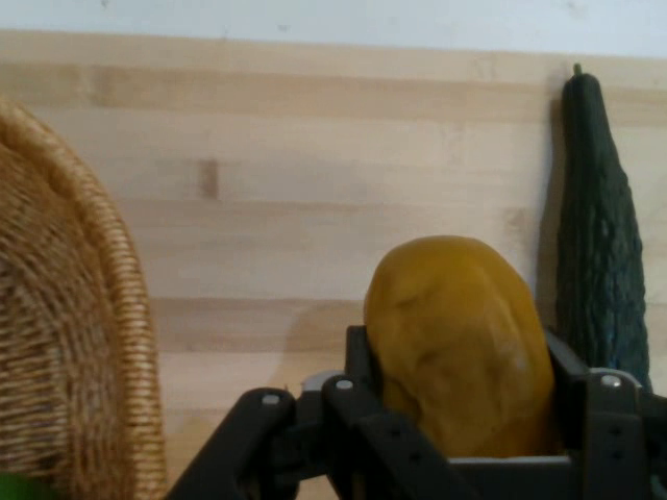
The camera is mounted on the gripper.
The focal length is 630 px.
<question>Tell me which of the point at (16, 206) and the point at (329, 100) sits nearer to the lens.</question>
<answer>the point at (16, 206)</answer>
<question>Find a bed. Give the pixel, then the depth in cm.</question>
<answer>not in view</answer>
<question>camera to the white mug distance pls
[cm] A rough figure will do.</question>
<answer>not found</answer>
